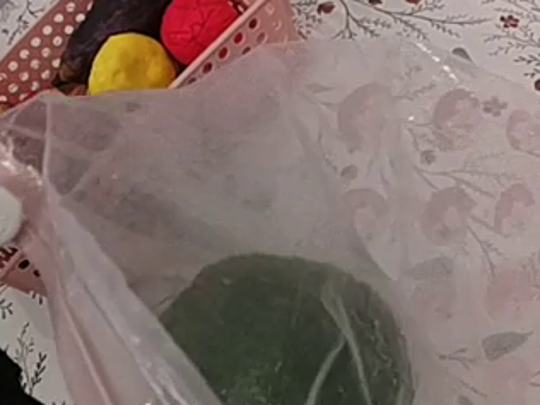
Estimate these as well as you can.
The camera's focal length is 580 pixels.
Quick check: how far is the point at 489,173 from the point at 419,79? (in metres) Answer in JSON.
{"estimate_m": 0.088}
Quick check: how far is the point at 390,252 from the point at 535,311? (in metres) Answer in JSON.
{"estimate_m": 0.092}
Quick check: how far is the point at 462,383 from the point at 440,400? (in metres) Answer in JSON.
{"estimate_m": 0.016}
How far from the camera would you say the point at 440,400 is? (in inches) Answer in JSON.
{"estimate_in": 11.6}
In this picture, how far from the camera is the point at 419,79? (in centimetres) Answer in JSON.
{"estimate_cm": 39.6}
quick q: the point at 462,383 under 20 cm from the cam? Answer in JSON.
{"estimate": false}
